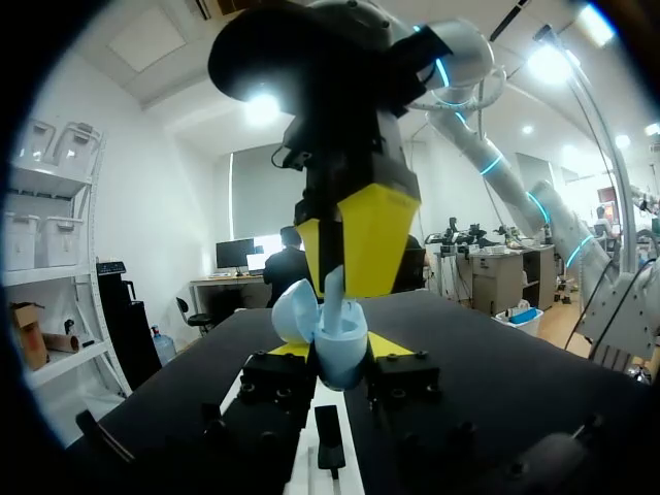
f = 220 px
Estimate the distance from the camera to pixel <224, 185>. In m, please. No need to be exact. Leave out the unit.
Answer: 2.7
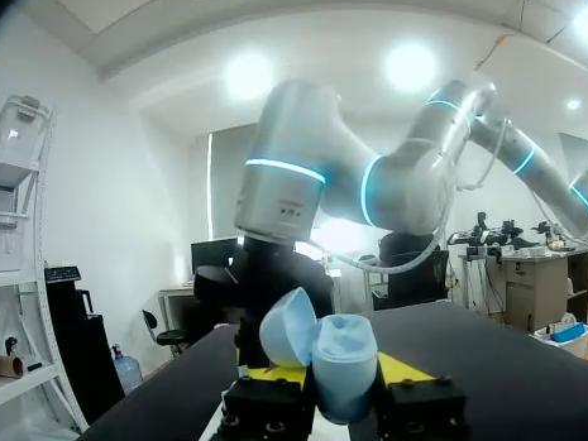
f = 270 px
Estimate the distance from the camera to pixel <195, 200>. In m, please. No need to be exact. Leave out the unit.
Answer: 3.0
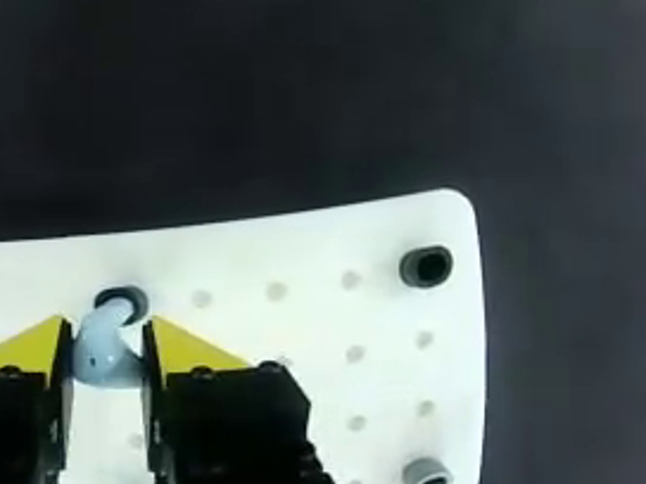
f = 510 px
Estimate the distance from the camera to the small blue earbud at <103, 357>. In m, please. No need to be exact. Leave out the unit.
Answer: 0.1
